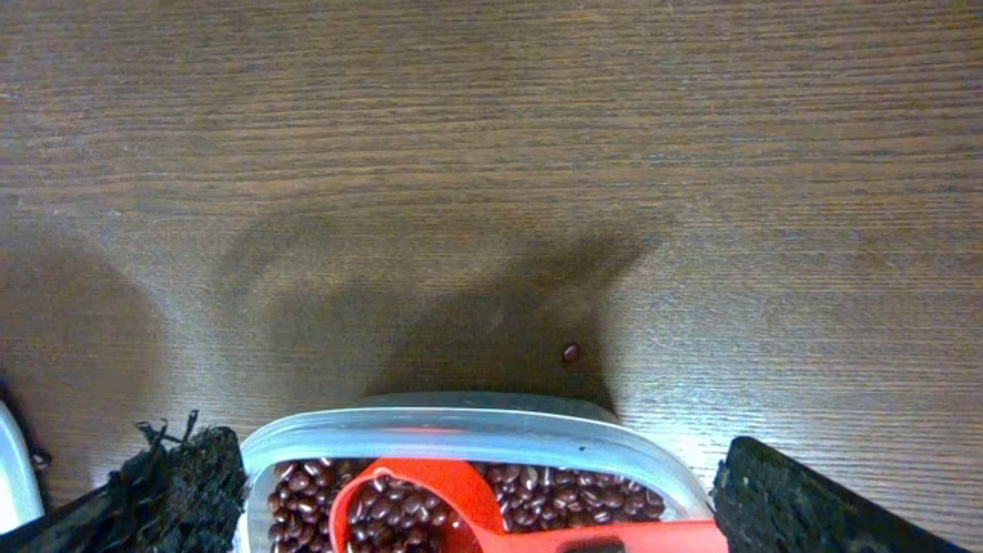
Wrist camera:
Moving straight along its axis, the tool tip reaches the level of the orange scoop at 449,476 after 1.8 in.
The arm's lateral step to align the jaws with the orange scoop at 449,476 is 0.5 in left.
